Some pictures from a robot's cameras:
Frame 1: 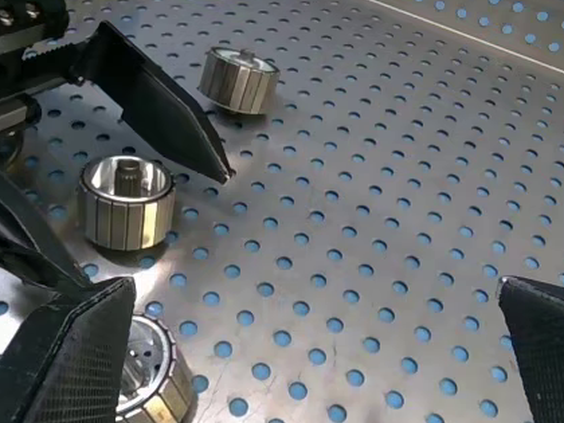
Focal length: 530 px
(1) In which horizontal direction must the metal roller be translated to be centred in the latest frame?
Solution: right
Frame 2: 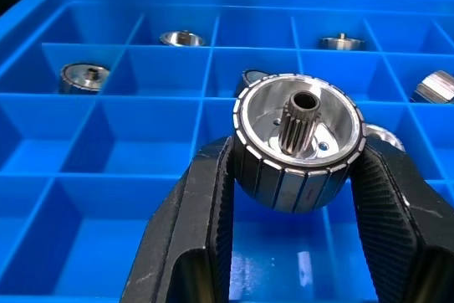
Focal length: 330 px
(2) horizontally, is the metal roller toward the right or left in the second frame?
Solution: right
